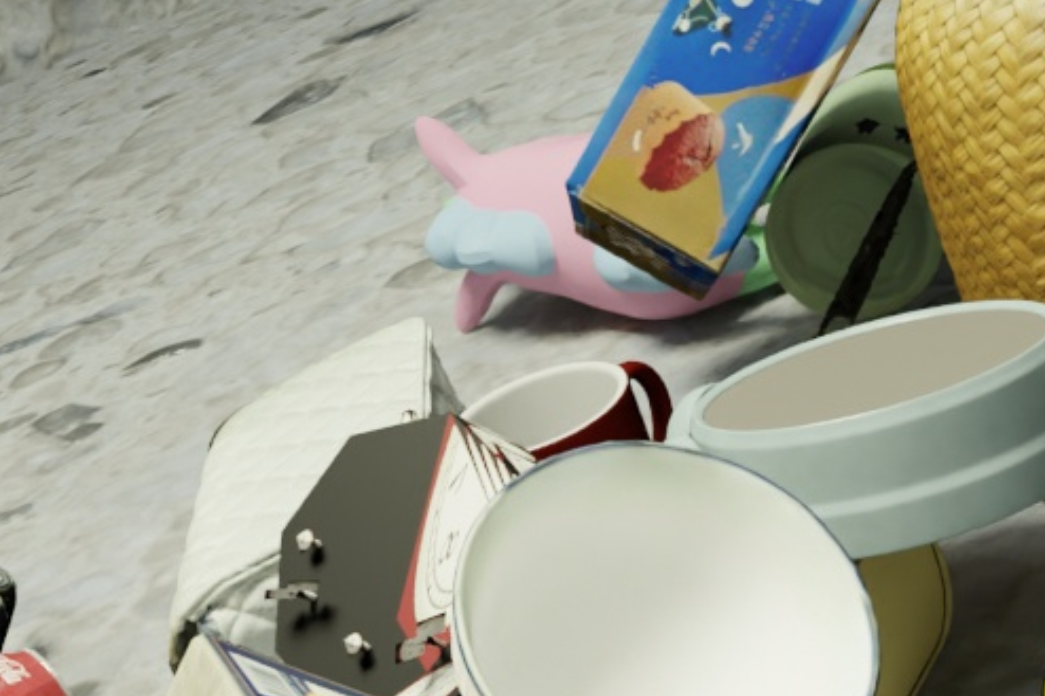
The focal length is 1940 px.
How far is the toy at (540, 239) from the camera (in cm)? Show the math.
Edges: (423, 246), (756, 232)
True span across the view ≈ 17.1 cm
Apparent span = √((756 − 423)² + (246 − 232)²) = 333 px
Depth = focal length × true span / apparent span = 1940 × 17.1 / 333 = 99.6 cm
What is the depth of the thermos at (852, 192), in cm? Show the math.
Edges: (870, 67), (870, 320)
True span across the view ≈ 11.8 cm
Apparent span = 320 − 67 = 253 px
Depth = focal length × true span / apparent span = 1940 × 11.8 / 253 = 90.5 cm
